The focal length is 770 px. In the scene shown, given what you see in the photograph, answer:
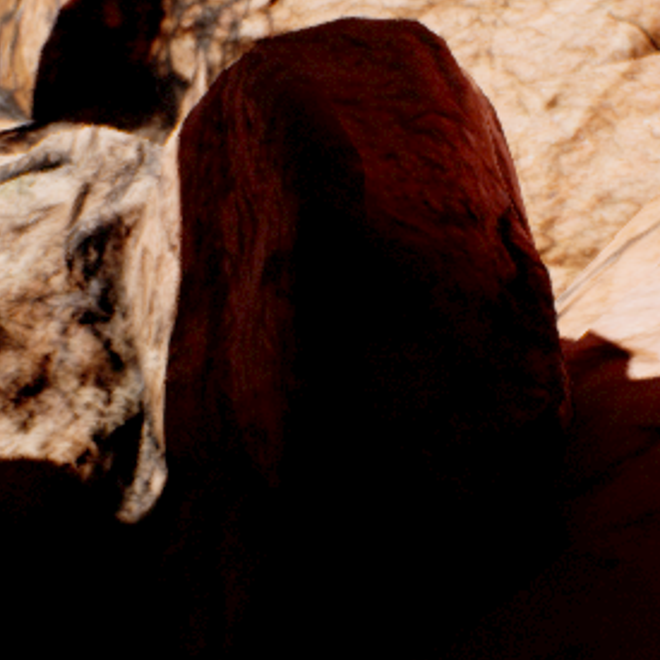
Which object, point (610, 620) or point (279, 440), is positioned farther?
point (279, 440)

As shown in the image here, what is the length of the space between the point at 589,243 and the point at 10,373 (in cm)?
812

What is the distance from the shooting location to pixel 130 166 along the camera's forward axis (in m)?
7.99

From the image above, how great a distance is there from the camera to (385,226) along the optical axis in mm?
3784

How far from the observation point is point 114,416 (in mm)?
6527

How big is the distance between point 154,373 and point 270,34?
1194cm

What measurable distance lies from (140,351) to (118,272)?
0.89 metres

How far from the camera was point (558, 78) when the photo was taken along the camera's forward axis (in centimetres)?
1312

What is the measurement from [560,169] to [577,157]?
1.13 feet

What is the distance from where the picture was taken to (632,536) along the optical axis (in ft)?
13.5

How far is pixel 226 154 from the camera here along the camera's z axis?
5.39 metres

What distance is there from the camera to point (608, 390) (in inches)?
236

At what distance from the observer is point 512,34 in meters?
14.8

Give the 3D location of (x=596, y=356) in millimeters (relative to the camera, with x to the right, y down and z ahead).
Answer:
(2425, 247, 6742)

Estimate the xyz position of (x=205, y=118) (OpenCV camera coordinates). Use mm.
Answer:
(-882, -1525, 5870)

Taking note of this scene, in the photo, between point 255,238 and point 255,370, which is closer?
point 255,370

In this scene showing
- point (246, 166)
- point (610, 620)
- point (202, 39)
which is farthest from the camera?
point (202, 39)

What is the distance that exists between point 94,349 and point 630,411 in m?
4.47

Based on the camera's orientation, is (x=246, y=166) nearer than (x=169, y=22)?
Yes

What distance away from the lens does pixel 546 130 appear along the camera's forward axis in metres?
12.5

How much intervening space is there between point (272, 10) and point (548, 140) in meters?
7.61

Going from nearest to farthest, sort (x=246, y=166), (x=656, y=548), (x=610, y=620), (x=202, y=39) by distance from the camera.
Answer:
(x=610, y=620)
(x=656, y=548)
(x=246, y=166)
(x=202, y=39)

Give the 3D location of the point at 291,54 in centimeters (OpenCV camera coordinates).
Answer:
(-21, -168, 490)
